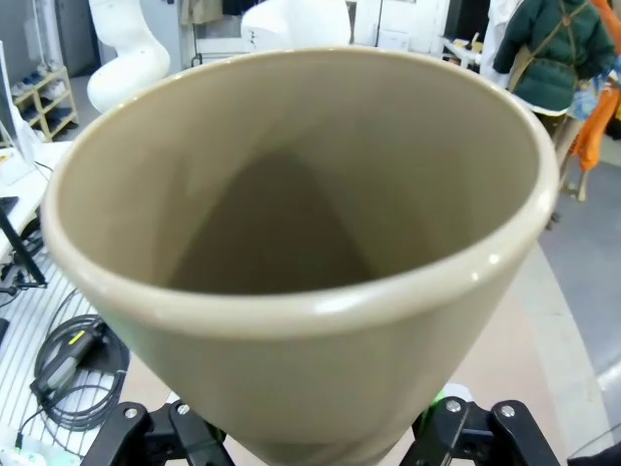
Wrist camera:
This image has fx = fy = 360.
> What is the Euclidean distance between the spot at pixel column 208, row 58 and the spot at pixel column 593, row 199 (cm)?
Around 399.9 cm.
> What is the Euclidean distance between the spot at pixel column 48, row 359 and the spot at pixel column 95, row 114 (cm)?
Around 304.5 cm.
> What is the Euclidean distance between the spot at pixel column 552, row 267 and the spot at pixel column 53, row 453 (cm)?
Around 227.6 cm.
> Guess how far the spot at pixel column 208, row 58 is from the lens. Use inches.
Around 141.7 in.
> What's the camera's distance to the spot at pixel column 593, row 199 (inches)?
Around 91.9 in.
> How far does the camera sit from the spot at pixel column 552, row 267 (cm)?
Around 176.8 cm.
